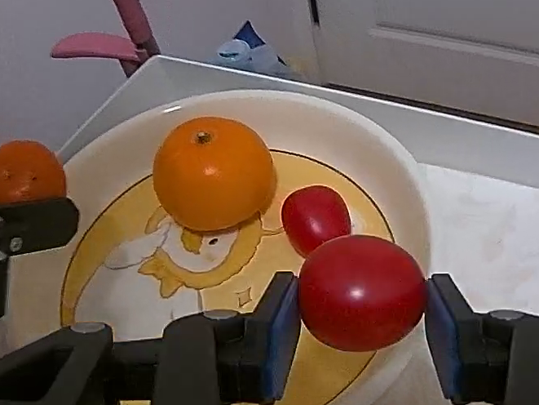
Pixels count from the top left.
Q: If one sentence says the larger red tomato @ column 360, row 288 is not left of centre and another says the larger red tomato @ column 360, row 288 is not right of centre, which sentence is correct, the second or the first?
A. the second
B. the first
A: B
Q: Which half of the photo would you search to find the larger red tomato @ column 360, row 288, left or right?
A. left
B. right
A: B
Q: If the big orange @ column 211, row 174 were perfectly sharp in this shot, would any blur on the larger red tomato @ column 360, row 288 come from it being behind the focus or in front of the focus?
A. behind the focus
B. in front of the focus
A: B
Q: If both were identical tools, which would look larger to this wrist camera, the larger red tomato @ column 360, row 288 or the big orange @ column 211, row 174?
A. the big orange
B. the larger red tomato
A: B
